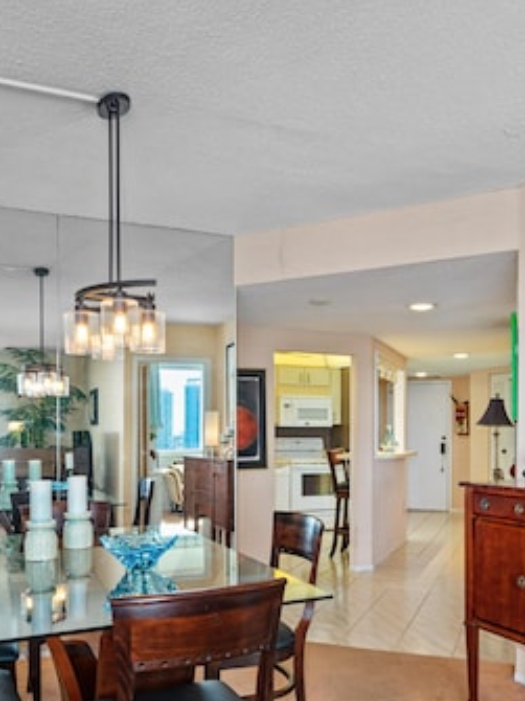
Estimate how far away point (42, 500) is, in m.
2.603
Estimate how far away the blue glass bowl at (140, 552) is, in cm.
244.4
